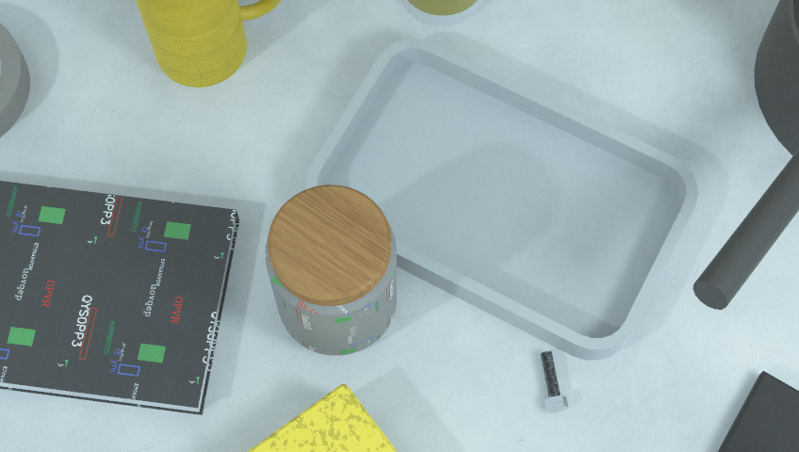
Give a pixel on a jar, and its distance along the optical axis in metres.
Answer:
(333, 269), 0.735 metres

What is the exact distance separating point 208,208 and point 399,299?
0.139 metres

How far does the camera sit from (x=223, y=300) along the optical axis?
84.3 cm

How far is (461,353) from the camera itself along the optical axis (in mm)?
831

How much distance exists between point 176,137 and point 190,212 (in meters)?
0.069

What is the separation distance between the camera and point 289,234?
2.438 feet

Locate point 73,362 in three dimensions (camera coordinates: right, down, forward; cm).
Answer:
(-20.4, 8.5, 80.8)

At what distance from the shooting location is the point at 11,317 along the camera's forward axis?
819 mm

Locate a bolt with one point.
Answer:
[552, 385]

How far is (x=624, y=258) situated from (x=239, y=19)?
30.4 centimetres

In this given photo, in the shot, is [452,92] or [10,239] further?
[452,92]

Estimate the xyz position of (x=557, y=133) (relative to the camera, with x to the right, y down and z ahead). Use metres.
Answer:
(0.108, -0.064, 0.886)

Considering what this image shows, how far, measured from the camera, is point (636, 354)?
0.831 metres

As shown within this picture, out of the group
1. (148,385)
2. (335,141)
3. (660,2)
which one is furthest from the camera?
(660,2)

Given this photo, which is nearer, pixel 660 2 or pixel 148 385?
pixel 148 385

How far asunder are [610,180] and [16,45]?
0.417m

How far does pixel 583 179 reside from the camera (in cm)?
87.3

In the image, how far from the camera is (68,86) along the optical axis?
90.3cm

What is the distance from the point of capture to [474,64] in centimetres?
88.3
